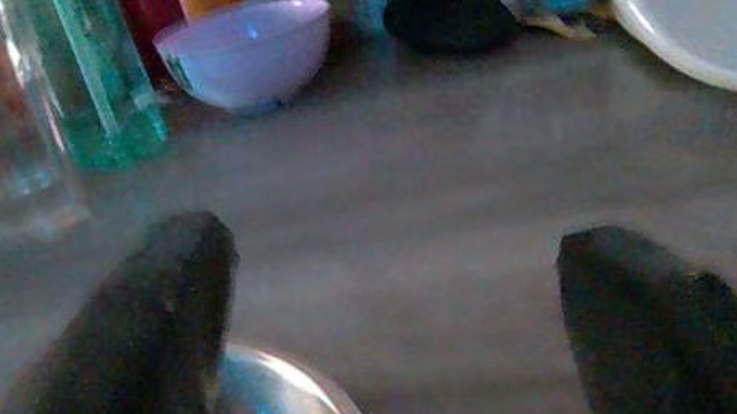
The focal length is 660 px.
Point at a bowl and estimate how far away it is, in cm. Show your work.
Location: (244, 59)
Opposite edges: (177, 79), (328, 31)
Size in pixels = √((328 - 177)² + (79 - 31)²) = 158 px
Actual size ≈ 10.9 cm
Distance from the camera = focal length · actual size / size in pixels = 660 · 10.9 / 158 = 45.5 cm
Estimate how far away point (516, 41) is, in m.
0.485
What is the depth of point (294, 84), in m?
0.452
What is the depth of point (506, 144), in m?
0.338
